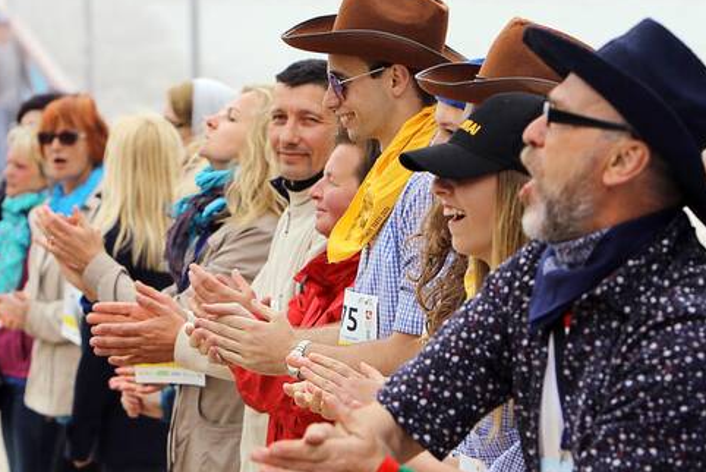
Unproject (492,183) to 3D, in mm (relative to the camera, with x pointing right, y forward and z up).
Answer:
(227, 3477, 84)

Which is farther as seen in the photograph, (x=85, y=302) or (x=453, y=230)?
(x=85, y=302)

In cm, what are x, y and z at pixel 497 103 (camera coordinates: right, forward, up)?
(24, 356, 22)

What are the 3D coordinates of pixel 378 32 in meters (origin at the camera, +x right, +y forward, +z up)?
(0.05, 4.34, 0.41)

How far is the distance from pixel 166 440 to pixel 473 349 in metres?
3.11

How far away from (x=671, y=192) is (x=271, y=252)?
203cm

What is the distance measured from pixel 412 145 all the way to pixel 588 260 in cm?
144

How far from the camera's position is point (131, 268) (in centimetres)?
605

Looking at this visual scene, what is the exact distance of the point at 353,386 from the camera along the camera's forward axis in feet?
10.8

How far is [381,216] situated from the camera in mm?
4045

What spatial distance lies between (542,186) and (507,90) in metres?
0.90

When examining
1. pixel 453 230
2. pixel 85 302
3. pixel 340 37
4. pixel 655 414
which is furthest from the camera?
pixel 85 302

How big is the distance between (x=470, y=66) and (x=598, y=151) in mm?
1189

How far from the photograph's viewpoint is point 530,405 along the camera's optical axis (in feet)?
9.52

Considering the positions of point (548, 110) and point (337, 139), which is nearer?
point (548, 110)

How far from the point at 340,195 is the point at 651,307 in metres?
1.58

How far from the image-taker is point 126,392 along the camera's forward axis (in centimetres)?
548

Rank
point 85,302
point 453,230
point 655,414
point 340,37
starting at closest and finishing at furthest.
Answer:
point 655,414, point 453,230, point 340,37, point 85,302

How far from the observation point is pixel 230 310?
400cm

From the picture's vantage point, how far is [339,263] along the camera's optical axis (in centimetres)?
423

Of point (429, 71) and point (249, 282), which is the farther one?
point (249, 282)

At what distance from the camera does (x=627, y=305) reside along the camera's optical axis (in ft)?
9.03

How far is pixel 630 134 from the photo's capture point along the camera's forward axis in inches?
112
